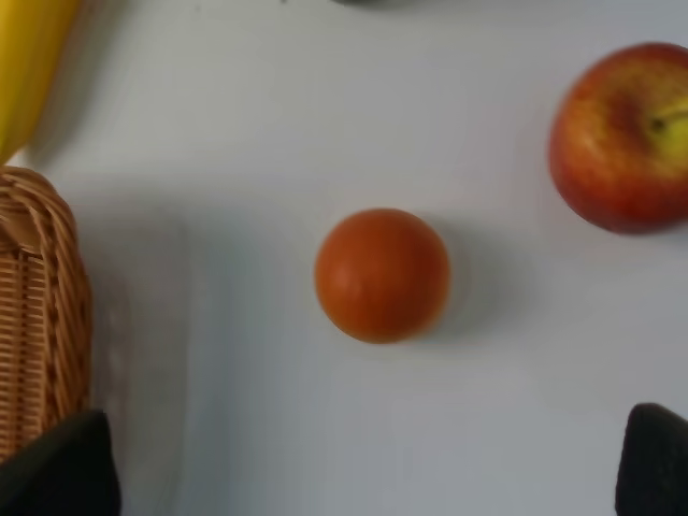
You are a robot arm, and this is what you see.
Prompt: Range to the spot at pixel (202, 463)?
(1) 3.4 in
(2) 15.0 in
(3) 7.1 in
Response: (2)

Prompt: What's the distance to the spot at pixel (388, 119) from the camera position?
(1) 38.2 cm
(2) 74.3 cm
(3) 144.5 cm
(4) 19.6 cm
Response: (1)

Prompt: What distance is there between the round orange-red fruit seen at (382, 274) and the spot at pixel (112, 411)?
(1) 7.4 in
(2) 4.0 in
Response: (1)

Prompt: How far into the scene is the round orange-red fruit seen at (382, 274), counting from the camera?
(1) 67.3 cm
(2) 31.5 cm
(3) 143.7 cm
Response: (2)

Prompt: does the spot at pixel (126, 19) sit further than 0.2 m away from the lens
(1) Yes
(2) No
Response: (1)

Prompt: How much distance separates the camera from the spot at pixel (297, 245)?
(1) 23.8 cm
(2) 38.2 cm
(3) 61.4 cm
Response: (2)

